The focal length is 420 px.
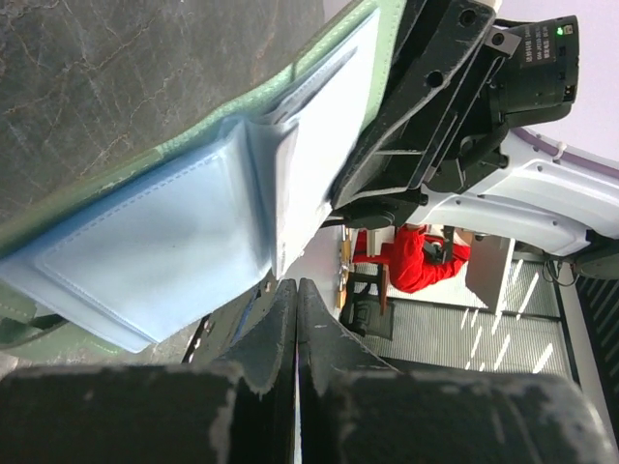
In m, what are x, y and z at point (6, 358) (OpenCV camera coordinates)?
(-0.118, 0.049, 0.159)

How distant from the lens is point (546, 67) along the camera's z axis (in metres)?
0.27

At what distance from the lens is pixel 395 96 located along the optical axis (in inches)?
7.87

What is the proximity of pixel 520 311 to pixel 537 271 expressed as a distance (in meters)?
0.61

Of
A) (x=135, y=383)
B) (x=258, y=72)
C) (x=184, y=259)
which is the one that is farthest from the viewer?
(x=258, y=72)

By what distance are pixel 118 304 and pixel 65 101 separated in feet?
0.33

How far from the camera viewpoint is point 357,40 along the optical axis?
0.14 meters

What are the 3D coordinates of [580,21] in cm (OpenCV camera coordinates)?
(37.5, -29.1, 58.0)

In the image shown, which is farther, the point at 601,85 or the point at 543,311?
the point at 543,311

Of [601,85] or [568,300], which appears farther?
[568,300]

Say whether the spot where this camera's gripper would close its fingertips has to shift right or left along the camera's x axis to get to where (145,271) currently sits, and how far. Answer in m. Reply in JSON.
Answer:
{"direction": "left", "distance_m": 0.046}

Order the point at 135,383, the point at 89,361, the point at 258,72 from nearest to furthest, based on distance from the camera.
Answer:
the point at 135,383, the point at 89,361, the point at 258,72

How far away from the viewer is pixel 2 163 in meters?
0.15

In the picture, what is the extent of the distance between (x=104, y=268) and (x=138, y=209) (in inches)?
0.83

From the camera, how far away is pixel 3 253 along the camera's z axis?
95mm

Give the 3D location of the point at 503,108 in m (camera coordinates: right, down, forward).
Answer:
(0.137, -0.087, 0.296)

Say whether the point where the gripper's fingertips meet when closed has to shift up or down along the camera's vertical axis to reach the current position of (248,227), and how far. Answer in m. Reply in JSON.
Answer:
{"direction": "up", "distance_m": 0.021}

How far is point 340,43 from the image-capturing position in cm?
13.1

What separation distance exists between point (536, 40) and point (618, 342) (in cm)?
432.4

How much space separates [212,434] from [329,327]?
0.219ft

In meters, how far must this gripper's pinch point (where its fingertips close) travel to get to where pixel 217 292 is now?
0.04

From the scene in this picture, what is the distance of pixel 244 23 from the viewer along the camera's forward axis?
1.123 feet

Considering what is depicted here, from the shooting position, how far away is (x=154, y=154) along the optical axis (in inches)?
4.18

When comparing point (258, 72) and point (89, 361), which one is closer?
point (89, 361)

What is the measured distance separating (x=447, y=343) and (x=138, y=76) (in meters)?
4.63

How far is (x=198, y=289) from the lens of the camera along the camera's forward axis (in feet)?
0.51

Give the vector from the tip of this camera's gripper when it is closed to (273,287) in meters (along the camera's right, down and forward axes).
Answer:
(-0.036, 0.043, 0.315)
